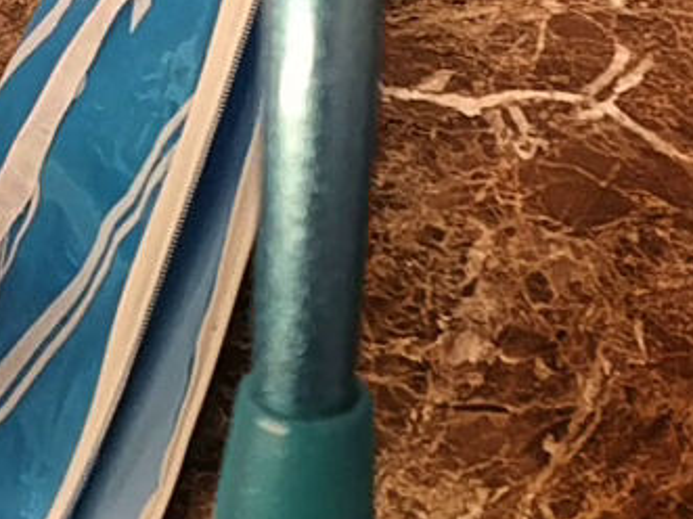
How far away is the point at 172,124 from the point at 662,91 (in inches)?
6.29

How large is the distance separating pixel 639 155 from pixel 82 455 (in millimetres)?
209

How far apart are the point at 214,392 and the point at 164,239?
5.8cm

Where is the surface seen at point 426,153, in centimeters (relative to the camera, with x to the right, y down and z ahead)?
(2.7, -3.6, 24.3)

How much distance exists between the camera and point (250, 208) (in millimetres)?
216

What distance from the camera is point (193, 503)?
0.233 m

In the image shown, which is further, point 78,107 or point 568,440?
point 78,107

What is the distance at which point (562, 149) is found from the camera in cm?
22.4

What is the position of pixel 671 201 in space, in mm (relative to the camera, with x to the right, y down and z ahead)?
(99, -19, 205)

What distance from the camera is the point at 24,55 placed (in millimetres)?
317

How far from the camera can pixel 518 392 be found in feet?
0.676

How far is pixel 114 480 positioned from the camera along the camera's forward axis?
0.219m

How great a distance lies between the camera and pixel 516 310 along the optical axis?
0.214 meters

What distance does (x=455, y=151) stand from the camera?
0.785 ft

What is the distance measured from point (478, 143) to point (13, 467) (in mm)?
203

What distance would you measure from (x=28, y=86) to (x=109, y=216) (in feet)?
0.384

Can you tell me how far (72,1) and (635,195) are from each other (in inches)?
10.29

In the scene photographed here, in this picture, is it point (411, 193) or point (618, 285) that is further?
point (411, 193)

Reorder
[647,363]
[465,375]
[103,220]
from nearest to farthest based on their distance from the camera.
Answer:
[647,363], [465,375], [103,220]

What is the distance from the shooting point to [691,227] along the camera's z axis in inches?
7.89

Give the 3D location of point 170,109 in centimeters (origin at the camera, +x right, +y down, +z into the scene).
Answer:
(-5.6, -4.9, 22.6)

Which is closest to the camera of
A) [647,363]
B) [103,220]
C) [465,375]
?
[647,363]

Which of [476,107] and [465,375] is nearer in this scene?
[465,375]
